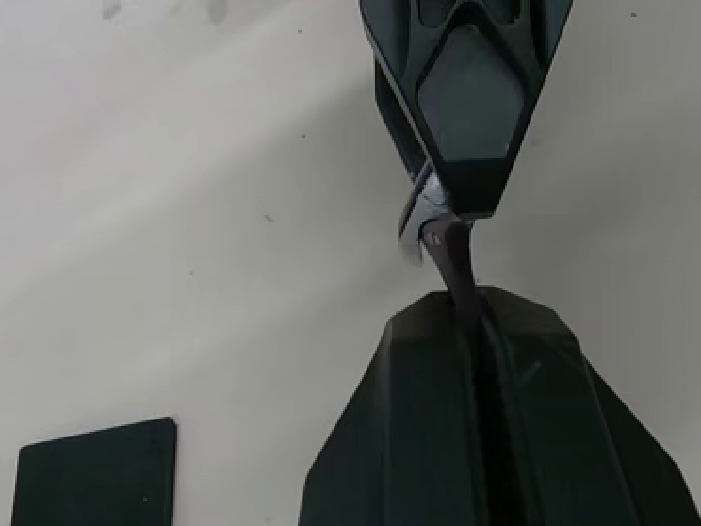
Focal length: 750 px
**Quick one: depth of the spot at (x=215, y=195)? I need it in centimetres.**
About 23 cm.

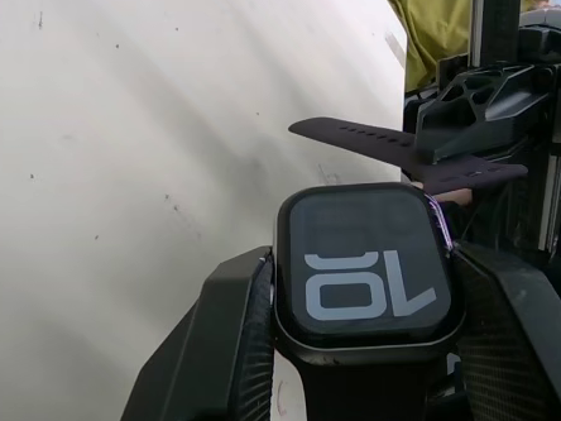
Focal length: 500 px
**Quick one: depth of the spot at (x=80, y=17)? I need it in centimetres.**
About 17 cm.

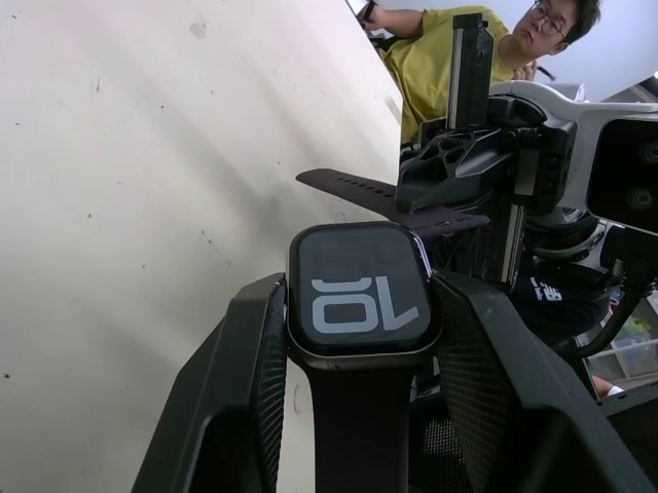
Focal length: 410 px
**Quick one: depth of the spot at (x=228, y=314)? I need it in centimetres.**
About 8 cm.

